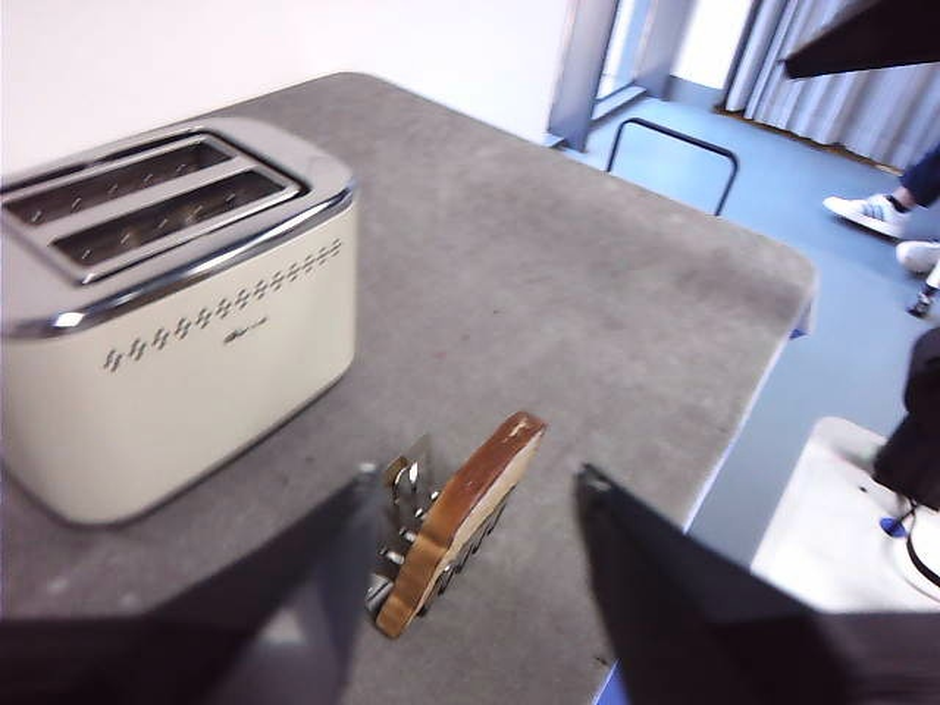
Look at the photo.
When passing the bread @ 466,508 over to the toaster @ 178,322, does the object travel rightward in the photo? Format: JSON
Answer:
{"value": "no"}
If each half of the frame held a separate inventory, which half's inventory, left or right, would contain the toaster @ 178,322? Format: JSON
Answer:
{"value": "left"}
